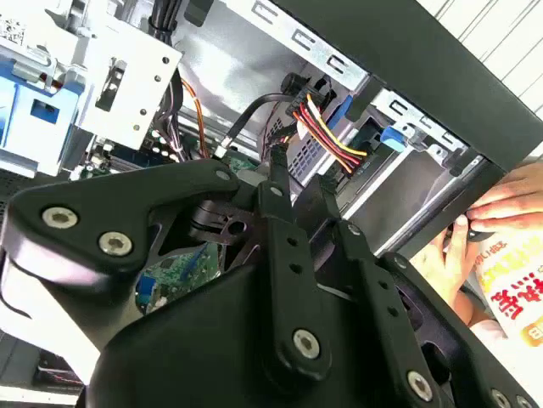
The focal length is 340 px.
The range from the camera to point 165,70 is 172 mm.
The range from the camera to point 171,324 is 62 mm.
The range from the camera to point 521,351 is 575 mm.
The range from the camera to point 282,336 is 63 mm.
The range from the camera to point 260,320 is 71 mm.
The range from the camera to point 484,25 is 322 mm.
